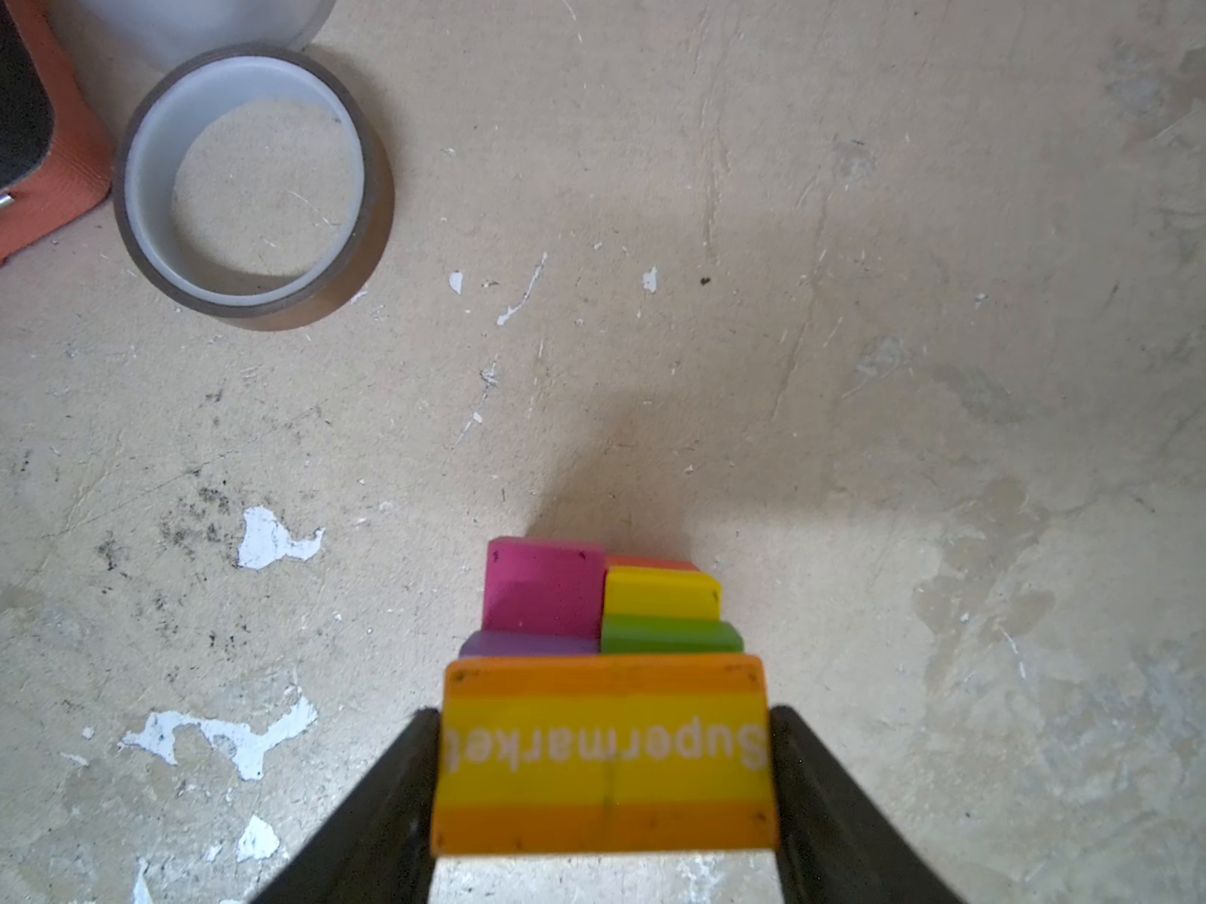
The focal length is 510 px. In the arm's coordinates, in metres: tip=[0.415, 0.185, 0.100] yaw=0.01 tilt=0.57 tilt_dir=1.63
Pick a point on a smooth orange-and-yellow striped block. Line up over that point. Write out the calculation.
Smooth orange-and-yellow striped block: pixel (603, 771)
Where the gripper would land: (595, 740)
Offset right in the image: about 0.002 m
Offset up in the image: about -0.001 m
Image right, in the arm's axes = (cos(yaw), sin(yaw)) = (cos(0.01), sin(0.01)) = (1.000, 0.010)
Image up, in the arm's axes = (-sin(yaw), cos(yaw)) = (-0.010, 1.000)
Move = offset right * image right + offset up * image up = 0.002 * (1.000, 0.010) + (-0.001) * (-0.010, 1.000) = (0.002, -0.001) m
New position = tip + move = (0.415, 0.185) + (0.002, -0.001) = (0.417, 0.184) m
Distance to move = sqrt(0.002^2 + (-0.001)^2) = 0.002 m
Already lined up (within 0.02 m)? 0.002 < 0.02, so yes
